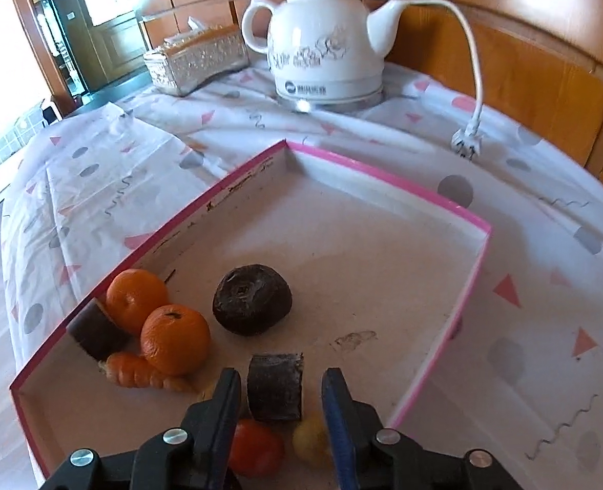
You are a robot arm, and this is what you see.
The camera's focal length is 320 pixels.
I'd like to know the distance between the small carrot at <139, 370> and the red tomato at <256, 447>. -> ~8.2 centimeters
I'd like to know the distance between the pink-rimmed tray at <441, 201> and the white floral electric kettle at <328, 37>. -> ~23.5 centimeters
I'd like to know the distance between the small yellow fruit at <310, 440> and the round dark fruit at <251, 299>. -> ~8.0 centimeters
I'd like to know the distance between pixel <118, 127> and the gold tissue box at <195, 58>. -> ~18.1 centimeters
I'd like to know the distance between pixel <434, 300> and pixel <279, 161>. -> ~17.2 centimeters
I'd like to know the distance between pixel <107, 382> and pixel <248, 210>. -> ~16.5 centimeters
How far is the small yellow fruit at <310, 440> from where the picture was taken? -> ~11.6 centimeters
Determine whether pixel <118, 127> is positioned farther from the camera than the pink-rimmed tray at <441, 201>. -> yes
